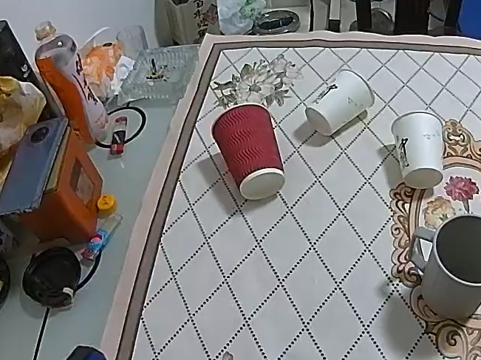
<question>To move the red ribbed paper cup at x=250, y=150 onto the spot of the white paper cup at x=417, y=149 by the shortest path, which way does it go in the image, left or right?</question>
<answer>right</answer>
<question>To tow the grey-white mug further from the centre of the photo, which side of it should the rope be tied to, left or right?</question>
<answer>right</answer>
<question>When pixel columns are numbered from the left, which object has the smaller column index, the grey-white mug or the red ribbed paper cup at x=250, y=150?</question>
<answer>the red ribbed paper cup</answer>
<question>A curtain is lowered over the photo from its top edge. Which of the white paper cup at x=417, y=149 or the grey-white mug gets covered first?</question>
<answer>the white paper cup</answer>
